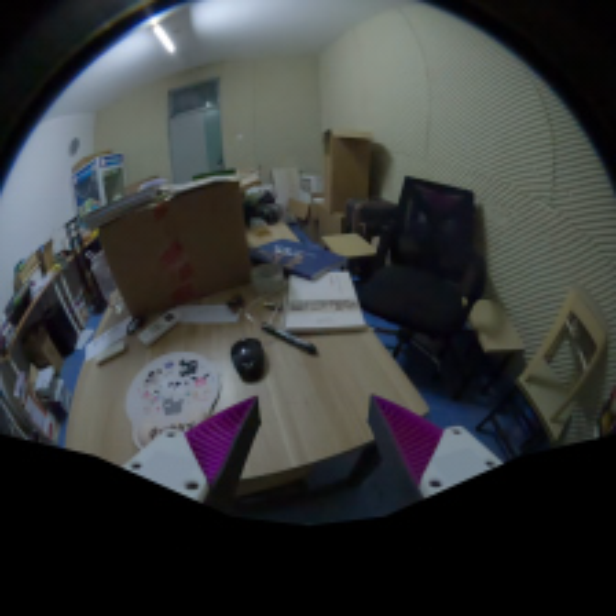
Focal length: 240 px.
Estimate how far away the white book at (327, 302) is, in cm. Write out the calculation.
Actual span: about 17.2 cm
Edges: (288, 305), (357, 300)
Span in pixels = sqrt((357 - 288)^2 + (305 - 300)^2) = 69 px
Depth = focal length * actual span / span in pixels = 240 * 17.2 / 69 = 59.8 cm
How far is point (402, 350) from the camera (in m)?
1.392
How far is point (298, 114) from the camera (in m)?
2.925
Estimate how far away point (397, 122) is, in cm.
150.1
